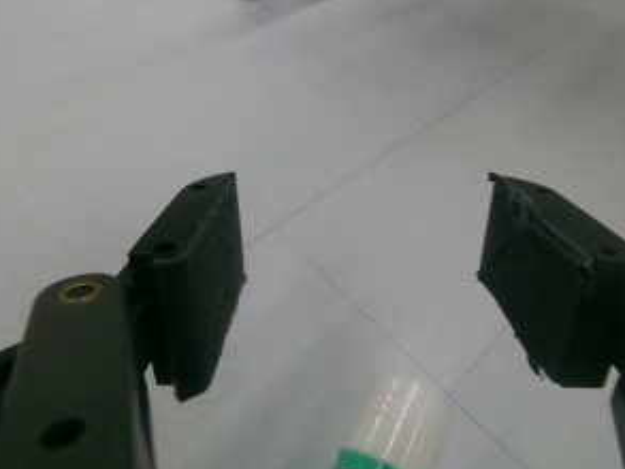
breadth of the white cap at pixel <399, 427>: 1.0 inches
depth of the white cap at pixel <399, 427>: 5.1 inches
